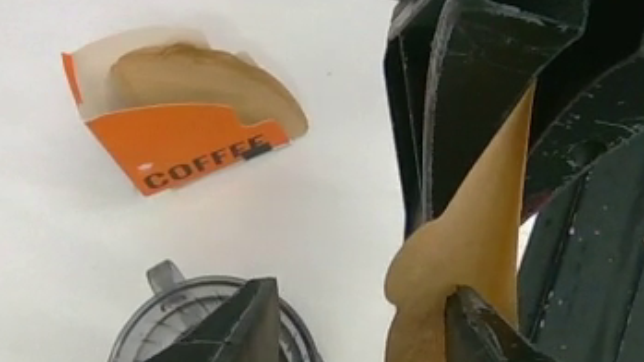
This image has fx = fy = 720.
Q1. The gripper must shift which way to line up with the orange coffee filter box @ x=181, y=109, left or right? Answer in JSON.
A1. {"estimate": "left"}

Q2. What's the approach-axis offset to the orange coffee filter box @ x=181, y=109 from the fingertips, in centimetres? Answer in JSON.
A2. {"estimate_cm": 28.6}

